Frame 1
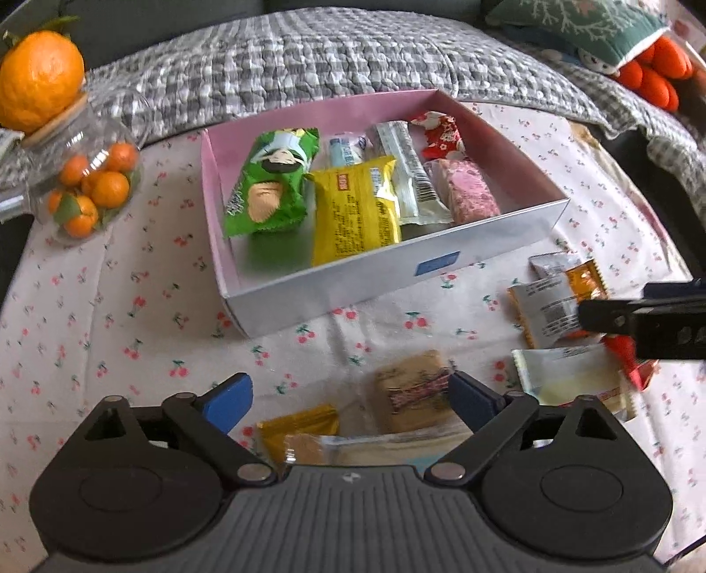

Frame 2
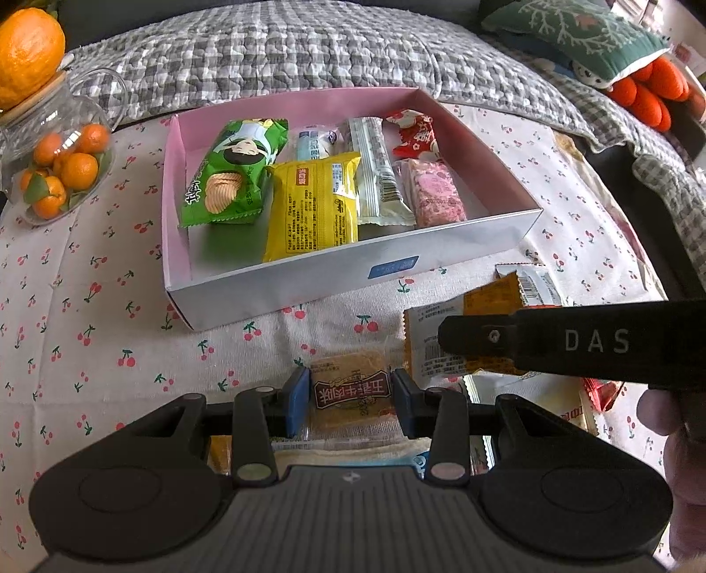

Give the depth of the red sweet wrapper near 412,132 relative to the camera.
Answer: ~27.5cm.
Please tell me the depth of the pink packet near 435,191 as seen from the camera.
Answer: ~22.3cm.
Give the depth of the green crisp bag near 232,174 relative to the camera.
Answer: ~19.7cm.
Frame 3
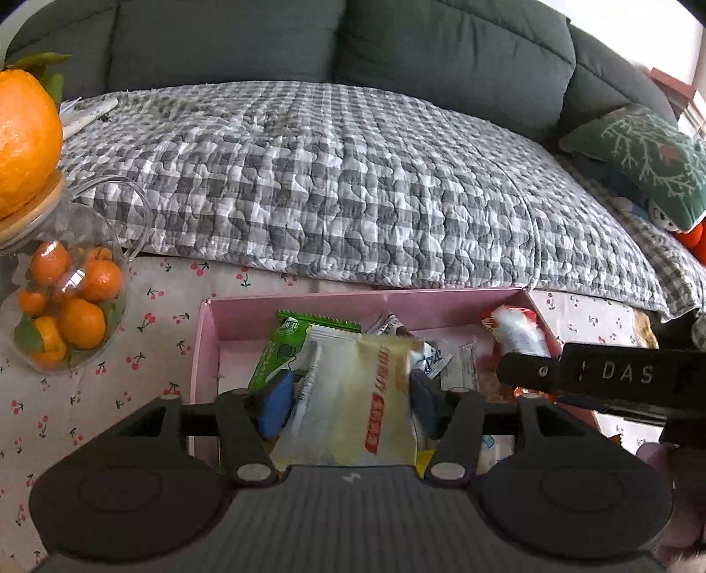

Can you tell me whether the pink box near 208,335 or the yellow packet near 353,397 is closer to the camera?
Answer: The yellow packet.
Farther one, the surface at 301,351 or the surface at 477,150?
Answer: The surface at 477,150.
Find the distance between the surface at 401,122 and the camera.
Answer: ~45.1cm.
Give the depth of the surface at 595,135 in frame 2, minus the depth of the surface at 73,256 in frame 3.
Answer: 23.9cm.
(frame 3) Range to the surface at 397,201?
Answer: ~28.1cm.
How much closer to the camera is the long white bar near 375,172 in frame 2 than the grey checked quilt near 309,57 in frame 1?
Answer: 8.7cm.
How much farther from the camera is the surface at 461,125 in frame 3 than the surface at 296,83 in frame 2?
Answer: 25.6cm.
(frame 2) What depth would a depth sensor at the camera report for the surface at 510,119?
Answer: ~36.4cm.
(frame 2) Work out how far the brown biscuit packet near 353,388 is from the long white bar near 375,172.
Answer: ~15.3cm.
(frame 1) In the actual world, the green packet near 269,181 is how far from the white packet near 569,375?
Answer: ~23.3cm.
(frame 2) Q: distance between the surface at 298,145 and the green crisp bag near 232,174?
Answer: ~7.2cm.
